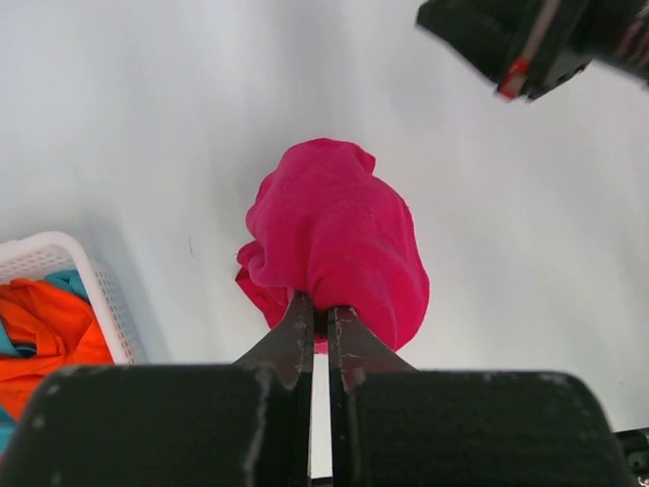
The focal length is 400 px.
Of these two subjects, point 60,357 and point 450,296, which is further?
point 450,296

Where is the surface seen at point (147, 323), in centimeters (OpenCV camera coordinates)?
(-22.9, 9.7, 50.1)

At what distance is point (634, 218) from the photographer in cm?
49.3

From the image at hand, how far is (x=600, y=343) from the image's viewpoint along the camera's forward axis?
19.44 inches

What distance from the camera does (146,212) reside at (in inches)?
19.68

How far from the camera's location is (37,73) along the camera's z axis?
501 mm

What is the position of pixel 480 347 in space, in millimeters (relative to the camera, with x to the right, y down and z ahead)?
(191, 127, 495)

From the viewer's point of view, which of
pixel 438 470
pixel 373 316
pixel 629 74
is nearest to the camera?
pixel 438 470

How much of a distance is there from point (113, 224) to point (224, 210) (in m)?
0.145

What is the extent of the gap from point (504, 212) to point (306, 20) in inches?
13.67

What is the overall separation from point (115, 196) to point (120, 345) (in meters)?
0.204

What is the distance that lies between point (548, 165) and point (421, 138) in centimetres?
16.3

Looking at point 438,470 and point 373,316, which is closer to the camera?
point 438,470

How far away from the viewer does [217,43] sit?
498 mm

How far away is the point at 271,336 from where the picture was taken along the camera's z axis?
9.5 centimetres

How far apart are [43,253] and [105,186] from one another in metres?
0.121

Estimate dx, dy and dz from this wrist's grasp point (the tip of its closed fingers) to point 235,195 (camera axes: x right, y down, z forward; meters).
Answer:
(-0.114, -0.082, 0.349)

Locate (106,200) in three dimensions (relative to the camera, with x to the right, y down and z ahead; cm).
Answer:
(-28.1, -5.9, 50.1)

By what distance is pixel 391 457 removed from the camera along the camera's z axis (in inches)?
1.19

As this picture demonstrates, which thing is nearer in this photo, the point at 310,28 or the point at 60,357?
the point at 60,357

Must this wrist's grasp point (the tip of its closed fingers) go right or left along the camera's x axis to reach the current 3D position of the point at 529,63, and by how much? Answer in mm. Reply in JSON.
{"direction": "right", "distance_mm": 97}

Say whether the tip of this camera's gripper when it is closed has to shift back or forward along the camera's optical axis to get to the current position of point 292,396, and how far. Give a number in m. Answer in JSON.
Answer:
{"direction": "back", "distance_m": 0.104}

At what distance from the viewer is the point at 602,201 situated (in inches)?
19.44

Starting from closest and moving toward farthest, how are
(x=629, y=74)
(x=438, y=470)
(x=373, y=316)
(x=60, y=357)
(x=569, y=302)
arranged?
(x=438, y=470) < (x=373, y=316) < (x=629, y=74) < (x=60, y=357) < (x=569, y=302)

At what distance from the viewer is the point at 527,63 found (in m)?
0.186

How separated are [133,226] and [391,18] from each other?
16.54 inches

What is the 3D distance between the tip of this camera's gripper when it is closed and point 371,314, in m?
0.025
